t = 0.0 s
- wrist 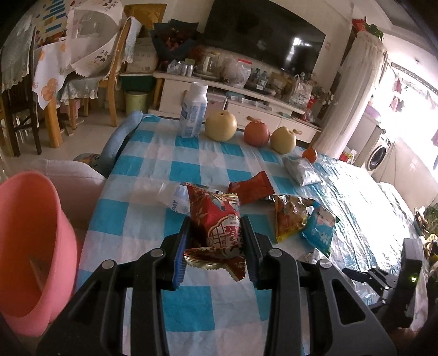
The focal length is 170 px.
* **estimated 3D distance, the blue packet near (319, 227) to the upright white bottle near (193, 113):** 348 millimetres
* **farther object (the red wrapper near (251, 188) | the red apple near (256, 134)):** The red apple
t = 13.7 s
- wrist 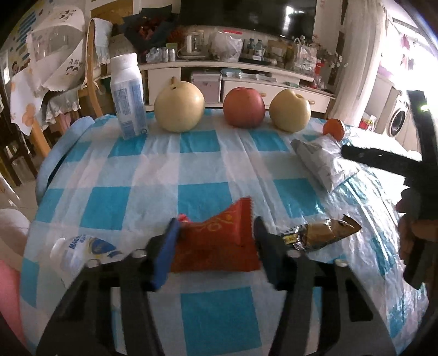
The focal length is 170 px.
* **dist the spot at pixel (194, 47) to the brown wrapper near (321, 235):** 1286 millimetres
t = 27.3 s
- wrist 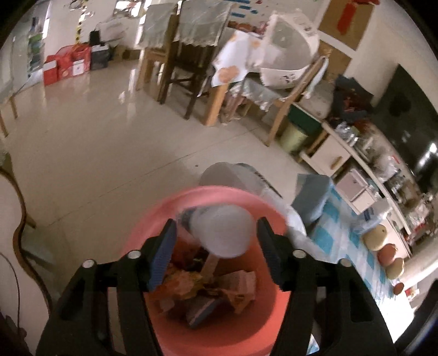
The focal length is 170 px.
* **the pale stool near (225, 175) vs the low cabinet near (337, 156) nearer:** The pale stool
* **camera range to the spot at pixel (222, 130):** 1315 millimetres
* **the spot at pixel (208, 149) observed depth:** 1099 millimetres
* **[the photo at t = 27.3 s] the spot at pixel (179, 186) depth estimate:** 845 millimetres
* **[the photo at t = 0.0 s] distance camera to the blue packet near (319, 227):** 249 millimetres
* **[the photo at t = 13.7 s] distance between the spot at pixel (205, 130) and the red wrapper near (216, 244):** 205 millimetres
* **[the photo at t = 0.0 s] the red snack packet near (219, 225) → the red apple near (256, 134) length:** 376 millimetres
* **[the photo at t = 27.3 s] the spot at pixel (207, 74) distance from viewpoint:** 966 millimetres
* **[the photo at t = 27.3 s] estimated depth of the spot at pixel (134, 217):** 663 millimetres
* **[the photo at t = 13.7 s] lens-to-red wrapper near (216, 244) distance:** 100 millimetres
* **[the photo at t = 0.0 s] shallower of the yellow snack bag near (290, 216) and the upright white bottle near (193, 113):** The yellow snack bag
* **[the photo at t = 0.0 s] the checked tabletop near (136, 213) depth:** 212 millimetres
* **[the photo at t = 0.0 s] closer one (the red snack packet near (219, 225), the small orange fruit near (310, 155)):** The red snack packet
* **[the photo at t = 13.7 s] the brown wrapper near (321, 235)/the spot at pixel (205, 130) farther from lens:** The spot at pixel (205, 130)
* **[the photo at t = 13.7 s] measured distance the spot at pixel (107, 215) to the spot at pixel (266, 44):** 1626 millimetres
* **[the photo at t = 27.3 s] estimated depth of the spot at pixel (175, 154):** 977 millimetres
